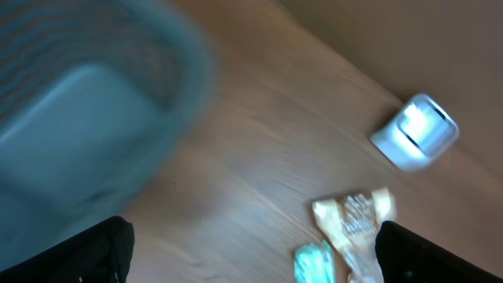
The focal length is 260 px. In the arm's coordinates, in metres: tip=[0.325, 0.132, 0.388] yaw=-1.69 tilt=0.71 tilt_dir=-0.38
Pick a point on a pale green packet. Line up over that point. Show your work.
Pale green packet: pixel (313, 260)
Going straight down, the gripper lands at: (205, 206)
Gap right in the image ≈ 0.200 m
Gap up in the image ≈ -0.096 m
Image right, in the arm's axes = (cos(yaw), sin(yaw)) = (cos(-1.69), sin(-1.69)) = (-0.119, -0.993)
Image up, in the arm's axes = (-sin(yaw), cos(yaw)) = (0.993, -0.119)
Move = gap right × image right + gap up × image up = 0.200 × (-0.119, -0.993) + (-0.096) × (0.993, -0.119) = (-0.119, -0.187) m
Goal = tip + move = (0.325, 0.132) + (-0.119, -0.187) = (0.206, -0.055) m
Length of the move = √((-0.119)² + (-0.187)²) = 0.222 m
Lined up to begin with (within 0.02 m)? 0.222 ≥ 0.02, so no
